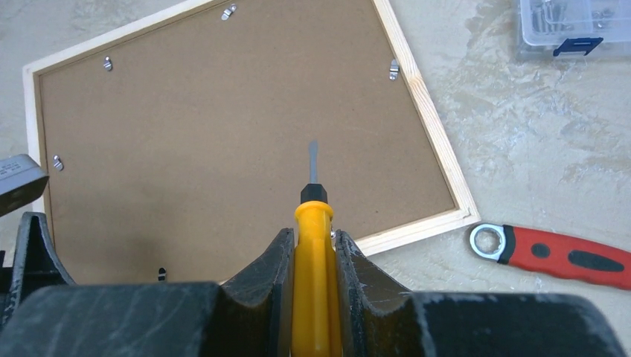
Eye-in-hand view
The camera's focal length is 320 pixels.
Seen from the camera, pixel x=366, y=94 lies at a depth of 323 millimeters.
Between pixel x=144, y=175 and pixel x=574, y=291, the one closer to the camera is pixel x=574, y=291.
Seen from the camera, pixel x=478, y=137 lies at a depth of 307 millimeters.
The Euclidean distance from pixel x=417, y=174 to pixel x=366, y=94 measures 95 millimeters.
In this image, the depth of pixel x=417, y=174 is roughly 300 millimeters.
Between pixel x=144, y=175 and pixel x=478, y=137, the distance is 343 millimeters.
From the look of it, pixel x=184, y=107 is 352 millimeters from the camera.
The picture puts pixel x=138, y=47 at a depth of 381 millimeters.
